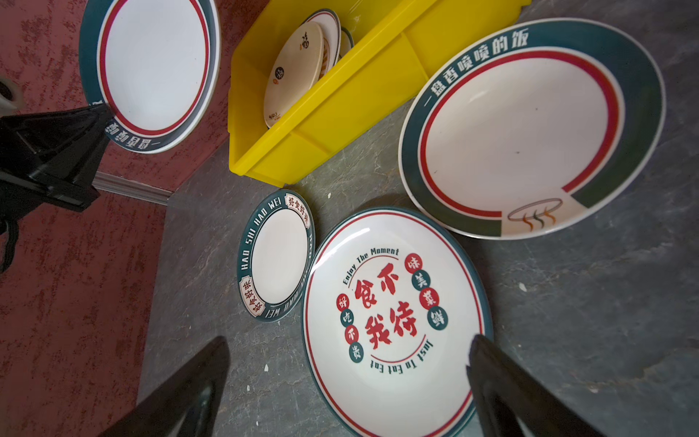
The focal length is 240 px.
hey which is further back, point [340, 406] or point [62, 70]
Point [62, 70].
Please report the distance between the lens and point [527, 263].
188 mm.
is point [117, 191] behind point [481, 398] depth-wise
True or false?
True.
What depth does the camera see point [131, 282] at?
696 mm.
What's the distance from my viewpoint to point [164, 167]?
718 mm.
